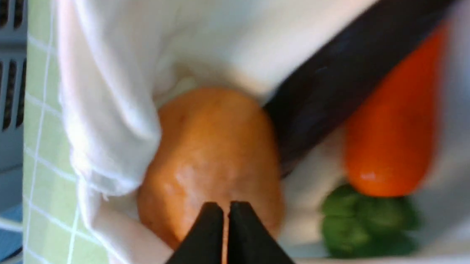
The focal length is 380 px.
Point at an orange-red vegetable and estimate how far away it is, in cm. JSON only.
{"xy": [391, 140], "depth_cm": 16.2}
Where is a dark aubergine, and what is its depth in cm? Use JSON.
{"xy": [345, 74], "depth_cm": 15.9}
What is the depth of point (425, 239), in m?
0.19
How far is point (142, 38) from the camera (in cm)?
17.3
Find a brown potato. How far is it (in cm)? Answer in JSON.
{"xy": [211, 149], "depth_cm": 16.5}
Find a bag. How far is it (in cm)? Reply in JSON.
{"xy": [115, 65], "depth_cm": 15.8}
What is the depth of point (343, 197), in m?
0.19
